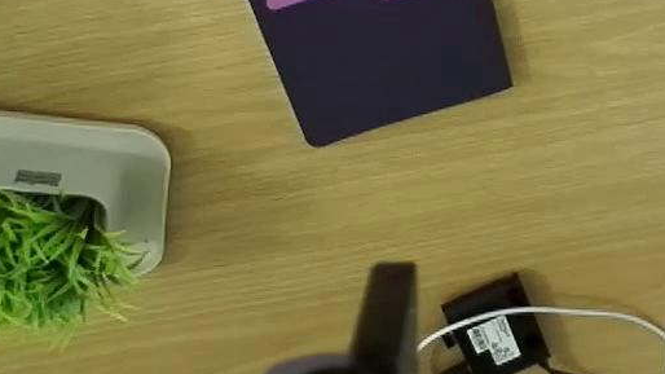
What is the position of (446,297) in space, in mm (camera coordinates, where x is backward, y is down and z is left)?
(-697, 81, -85)

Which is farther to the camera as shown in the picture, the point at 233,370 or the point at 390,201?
the point at 233,370

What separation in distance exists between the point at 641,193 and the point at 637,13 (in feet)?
0.46

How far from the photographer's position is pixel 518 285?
683 mm

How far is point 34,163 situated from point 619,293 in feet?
1.36

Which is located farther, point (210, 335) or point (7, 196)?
point (210, 335)

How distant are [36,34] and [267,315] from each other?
0.25 m

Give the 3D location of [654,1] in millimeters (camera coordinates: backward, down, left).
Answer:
(-567, -116, -199)

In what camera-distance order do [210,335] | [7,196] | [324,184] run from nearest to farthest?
1. [7,196]
2. [324,184]
3. [210,335]

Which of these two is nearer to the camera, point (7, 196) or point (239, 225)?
point (7, 196)

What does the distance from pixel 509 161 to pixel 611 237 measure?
0.11 meters

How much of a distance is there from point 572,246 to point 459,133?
133mm

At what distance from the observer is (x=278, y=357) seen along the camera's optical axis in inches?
28.50

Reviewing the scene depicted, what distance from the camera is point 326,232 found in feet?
2.16

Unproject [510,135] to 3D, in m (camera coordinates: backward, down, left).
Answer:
(-0.621, -0.034, -0.118)

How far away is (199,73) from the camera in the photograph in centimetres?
58.7

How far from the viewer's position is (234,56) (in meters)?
0.58

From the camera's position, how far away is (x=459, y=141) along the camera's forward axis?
2.041ft

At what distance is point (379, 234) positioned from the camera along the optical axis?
0.66m

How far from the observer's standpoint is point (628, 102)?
0.61 metres

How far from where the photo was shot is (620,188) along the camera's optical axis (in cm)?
64.8

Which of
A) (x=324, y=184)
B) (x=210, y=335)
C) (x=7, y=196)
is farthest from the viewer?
(x=210, y=335)

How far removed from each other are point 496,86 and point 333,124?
0.344 feet
